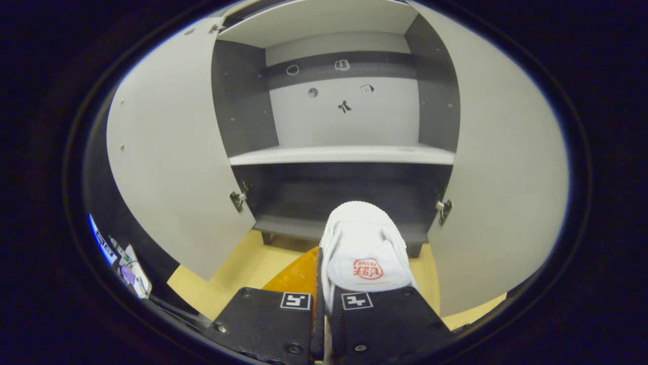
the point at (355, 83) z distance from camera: 0.386 metres
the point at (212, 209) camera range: 0.281 metres
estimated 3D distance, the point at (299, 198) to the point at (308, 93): 0.393 metres
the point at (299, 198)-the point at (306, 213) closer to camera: the point at (306, 213)
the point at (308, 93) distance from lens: 0.433 metres
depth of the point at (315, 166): 0.595 metres
